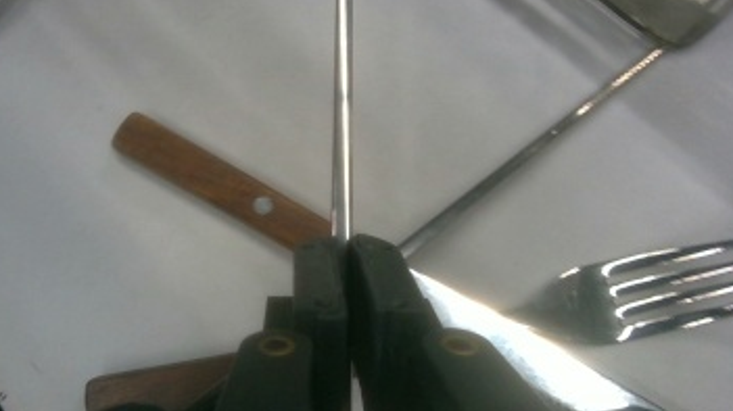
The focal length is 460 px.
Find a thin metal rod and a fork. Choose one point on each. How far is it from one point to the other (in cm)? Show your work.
Thin metal rod: at (427, 232), depth ≈ 14.9 cm
Fork: at (642, 295), depth ≈ 13.6 cm
Gap across the image ≈ 6.5 cm
Depth gap = 14.9 − 13.6 = 1.3 cm
Total distance = √(gap across the image² + depth gap²) = √(6.5² + 1.3²) = 6.6 cm
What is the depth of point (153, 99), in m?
0.171
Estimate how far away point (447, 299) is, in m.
0.140
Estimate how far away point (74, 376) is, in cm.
14.8
